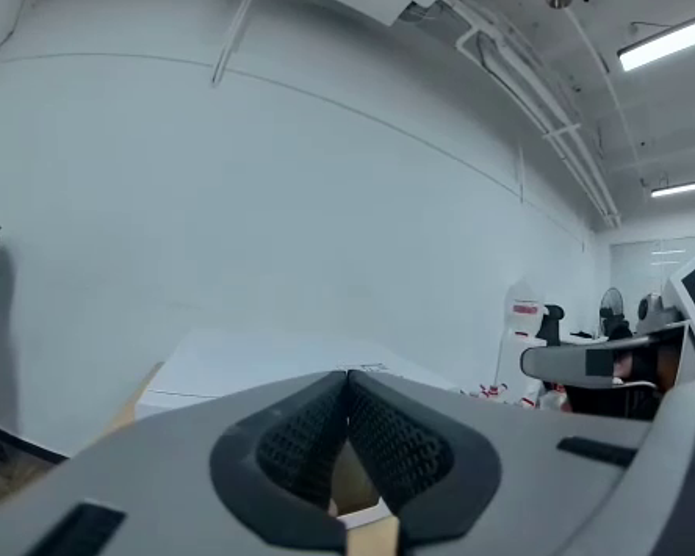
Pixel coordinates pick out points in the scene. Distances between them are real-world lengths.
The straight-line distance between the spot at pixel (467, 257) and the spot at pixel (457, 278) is 0.19 m.
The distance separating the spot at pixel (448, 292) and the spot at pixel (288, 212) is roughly 1.20 m.
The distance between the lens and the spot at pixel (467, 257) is 1.70 m.
